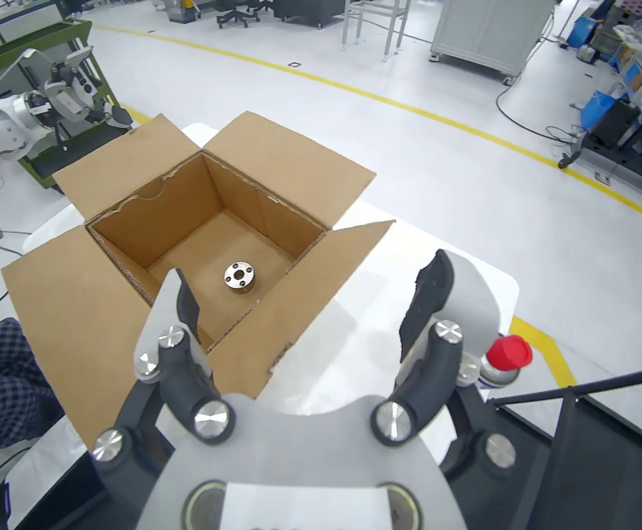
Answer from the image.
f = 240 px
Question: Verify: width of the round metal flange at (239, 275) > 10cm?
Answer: no

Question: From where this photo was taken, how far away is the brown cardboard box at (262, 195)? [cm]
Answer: The brown cardboard box at (262, 195) has a depth from the camera of 40.9cm.

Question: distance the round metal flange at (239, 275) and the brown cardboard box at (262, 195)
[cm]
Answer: The straight-line distance between the round metal flange at (239, 275) and the brown cardboard box at (262, 195) is 16.0cm.

